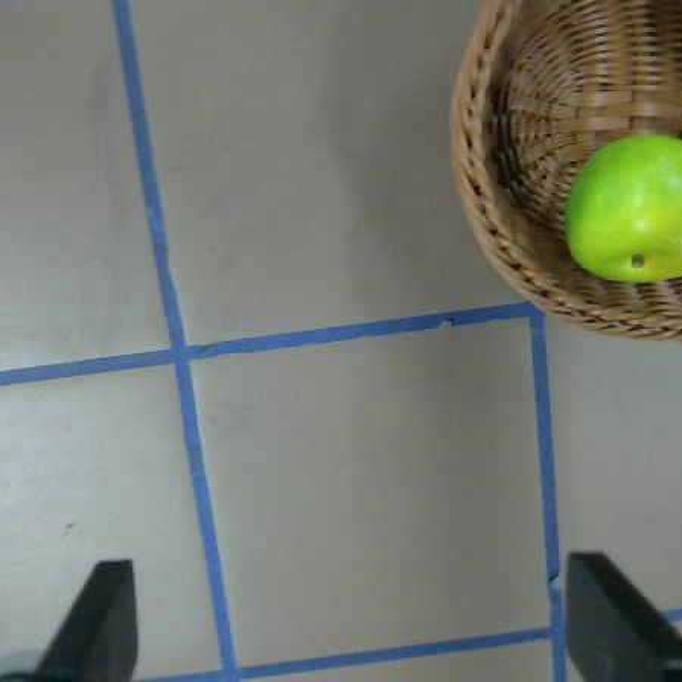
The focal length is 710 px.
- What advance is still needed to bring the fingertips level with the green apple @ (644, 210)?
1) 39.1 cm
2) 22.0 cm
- 2) 22.0 cm
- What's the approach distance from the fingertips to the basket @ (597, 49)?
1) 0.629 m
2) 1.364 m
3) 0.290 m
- 3) 0.290 m
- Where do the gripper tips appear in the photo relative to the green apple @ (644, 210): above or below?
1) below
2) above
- 1) below
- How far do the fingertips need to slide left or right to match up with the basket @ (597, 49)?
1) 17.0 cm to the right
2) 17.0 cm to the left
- 1) 17.0 cm to the right
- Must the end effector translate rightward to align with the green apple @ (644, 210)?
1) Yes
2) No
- 1) Yes
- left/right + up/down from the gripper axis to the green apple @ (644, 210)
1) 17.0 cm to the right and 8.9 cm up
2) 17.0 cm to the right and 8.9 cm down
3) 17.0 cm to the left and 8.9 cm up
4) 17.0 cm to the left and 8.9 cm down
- 1) 17.0 cm to the right and 8.9 cm up
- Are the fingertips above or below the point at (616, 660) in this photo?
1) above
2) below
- 1) above
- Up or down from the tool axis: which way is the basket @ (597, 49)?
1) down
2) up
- 2) up
